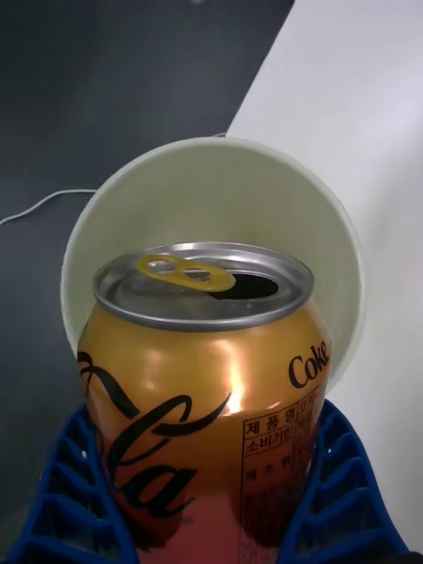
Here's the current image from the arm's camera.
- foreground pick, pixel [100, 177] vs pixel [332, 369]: pixel [332, 369]
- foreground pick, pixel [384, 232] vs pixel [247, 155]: pixel [247, 155]
